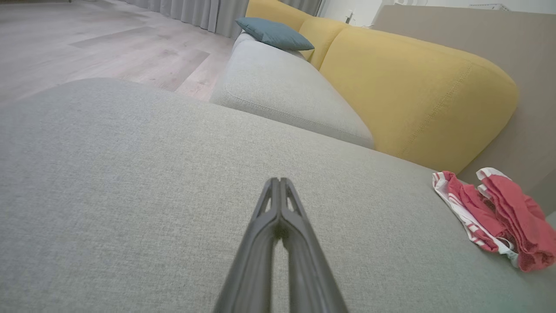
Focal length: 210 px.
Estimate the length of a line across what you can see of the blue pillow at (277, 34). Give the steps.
Actual size ≈ 64.7 cm
Endpoints: (236, 20), (313, 47)
Size in the image = √((313 − 236)² + (47 − 20)²) = 82 px
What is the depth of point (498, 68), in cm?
58.6
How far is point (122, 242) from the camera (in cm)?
16.5
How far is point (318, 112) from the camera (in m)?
0.676
